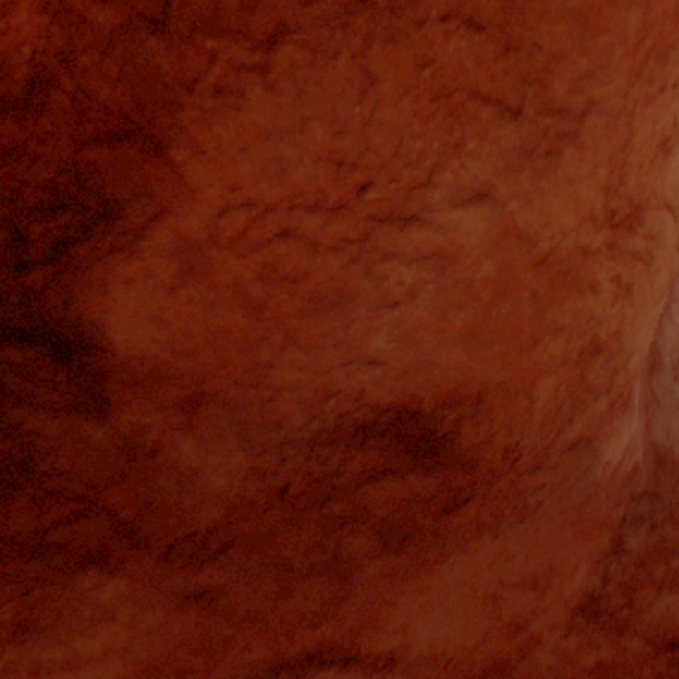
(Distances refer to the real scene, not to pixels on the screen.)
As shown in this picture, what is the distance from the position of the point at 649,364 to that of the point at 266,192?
2567 mm

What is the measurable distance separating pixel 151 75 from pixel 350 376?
94 centimetres

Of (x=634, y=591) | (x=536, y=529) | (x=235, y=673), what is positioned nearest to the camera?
(x=235, y=673)

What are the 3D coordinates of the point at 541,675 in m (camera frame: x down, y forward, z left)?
(1.54, 3.40, -0.93)

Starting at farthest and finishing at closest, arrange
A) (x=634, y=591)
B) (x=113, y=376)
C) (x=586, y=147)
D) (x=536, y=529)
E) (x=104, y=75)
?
(x=634, y=591) > (x=536, y=529) > (x=586, y=147) > (x=113, y=376) > (x=104, y=75)

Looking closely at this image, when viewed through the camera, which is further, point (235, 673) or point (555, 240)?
point (235, 673)

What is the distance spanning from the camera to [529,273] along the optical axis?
2.17 meters

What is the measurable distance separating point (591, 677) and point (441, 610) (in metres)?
1.33

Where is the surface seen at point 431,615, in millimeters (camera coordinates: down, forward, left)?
(1015, 2781, -350)

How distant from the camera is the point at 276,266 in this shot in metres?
1.89

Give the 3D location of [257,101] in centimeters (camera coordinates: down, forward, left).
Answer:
(-51, 167, 17)

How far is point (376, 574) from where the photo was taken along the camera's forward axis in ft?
8.36

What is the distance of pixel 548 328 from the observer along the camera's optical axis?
2327 mm

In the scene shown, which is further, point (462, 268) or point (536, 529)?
point (536, 529)

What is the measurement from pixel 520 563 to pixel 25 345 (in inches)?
81.0

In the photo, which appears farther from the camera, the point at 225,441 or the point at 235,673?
the point at 235,673

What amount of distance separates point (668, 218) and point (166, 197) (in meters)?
1.67

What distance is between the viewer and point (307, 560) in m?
2.35

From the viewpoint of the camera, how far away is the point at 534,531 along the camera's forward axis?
9.68ft

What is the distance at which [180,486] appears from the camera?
80.7 inches

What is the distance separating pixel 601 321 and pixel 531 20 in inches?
42.2

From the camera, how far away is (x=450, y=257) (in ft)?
6.71

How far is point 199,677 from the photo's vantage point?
7.26 feet
